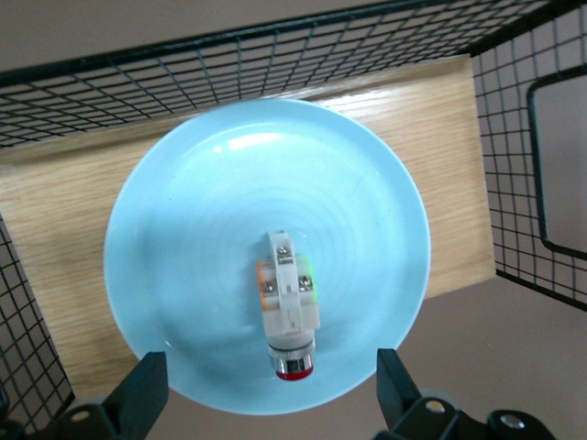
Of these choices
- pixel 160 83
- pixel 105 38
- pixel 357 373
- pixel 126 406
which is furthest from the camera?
pixel 105 38

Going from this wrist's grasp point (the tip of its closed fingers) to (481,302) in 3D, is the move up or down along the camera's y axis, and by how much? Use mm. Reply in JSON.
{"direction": "down", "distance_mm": 35}

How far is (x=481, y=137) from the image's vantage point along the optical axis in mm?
236

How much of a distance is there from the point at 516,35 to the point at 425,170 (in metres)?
0.086

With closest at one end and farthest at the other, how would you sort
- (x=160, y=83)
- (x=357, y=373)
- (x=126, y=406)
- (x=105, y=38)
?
(x=126, y=406) → (x=160, y=83) → (x=357, y=373) → (x=105, y=38)

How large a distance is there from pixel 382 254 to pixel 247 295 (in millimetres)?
91

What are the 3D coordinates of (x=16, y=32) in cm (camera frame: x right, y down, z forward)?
(-24.6, -16.8, 31.1)

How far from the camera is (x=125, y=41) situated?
32.6 centimetres

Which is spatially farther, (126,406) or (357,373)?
(357,373)

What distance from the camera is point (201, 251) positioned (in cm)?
21.2

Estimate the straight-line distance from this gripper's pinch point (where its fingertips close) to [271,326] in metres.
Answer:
0.023

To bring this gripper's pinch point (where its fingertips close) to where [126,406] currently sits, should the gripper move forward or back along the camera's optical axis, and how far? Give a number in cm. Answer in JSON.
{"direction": "back", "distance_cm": 5.0}

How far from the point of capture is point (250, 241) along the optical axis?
0.710ft

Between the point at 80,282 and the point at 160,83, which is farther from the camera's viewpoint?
the point at 80,282

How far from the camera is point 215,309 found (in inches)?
8.61

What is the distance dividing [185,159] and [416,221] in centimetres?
14.2

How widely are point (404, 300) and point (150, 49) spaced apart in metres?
0.195

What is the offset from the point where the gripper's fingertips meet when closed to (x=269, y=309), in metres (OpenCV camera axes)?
(-0.004, -0.018, 0.020)

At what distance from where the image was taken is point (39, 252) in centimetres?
19.8

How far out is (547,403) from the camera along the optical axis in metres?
0.487

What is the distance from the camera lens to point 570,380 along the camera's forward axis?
0.487 metres

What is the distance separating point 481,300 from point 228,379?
1.152 feet

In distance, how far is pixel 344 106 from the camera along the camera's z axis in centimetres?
21.7

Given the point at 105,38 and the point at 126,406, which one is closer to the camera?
the point at 126,406

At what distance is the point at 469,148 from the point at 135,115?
0.679 feet

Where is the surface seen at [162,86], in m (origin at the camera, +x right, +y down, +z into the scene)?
(-0.058, -0.060, 0.153)

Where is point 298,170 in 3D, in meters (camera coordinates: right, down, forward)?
(0.001, -0.032, 0.214)
